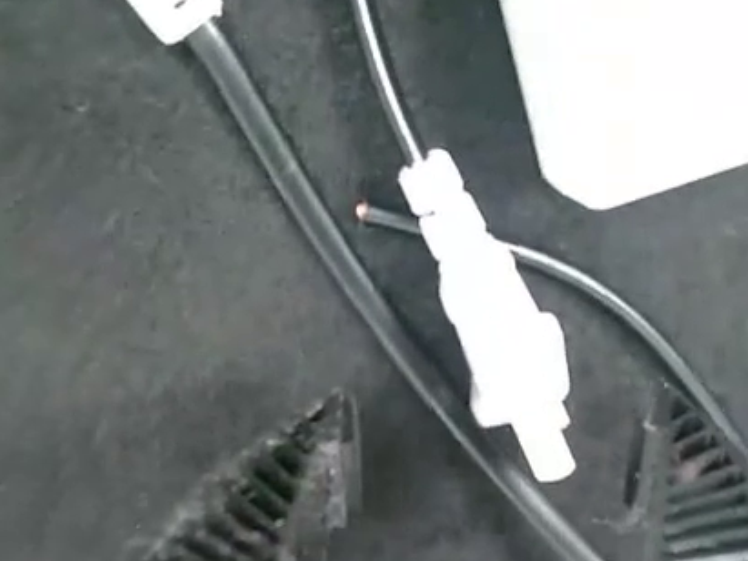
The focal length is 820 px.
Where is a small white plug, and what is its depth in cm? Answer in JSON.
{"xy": [492, 326], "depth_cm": 12.6}
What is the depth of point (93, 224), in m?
0.124
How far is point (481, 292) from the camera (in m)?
0.126
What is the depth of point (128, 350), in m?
0.133
